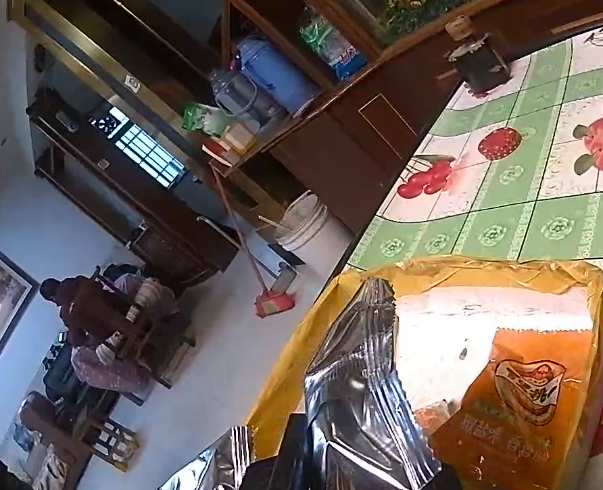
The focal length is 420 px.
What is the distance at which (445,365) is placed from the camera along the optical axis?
22.0 centimetres

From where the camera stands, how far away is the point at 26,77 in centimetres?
262.5

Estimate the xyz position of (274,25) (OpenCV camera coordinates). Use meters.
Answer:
(-0.116, -0.818, 1.389)

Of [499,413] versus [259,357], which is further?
[259,357]

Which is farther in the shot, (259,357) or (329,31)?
(259,357)

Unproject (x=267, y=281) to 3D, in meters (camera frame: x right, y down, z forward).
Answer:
(-0.218, 0.230, 2.656)

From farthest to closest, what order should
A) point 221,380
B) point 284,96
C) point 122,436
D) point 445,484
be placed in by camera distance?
point 122,436 > point 221,380 > point 284,96 > point 445,484

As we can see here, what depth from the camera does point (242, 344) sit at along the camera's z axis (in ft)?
8.00

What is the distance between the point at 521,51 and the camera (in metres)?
0.46

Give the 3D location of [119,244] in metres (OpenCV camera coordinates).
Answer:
(-2.184, -0.078, 4.676)

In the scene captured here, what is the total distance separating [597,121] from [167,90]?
2062 mm

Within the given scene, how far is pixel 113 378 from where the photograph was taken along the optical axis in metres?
3.02

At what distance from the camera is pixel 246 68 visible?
1541mm

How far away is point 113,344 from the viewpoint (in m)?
2.84

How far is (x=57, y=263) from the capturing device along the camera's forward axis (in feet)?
14.57

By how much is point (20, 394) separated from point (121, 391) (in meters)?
2.12

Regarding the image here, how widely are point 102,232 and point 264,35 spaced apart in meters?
3.95

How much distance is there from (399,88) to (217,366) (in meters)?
1.96

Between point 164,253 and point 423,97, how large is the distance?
3374 millimetres

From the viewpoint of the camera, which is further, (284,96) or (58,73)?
(58,73)

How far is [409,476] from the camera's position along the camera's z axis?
0.08 metres

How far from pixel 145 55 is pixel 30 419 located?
370.1 cm

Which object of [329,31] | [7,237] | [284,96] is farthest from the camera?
[7,237]
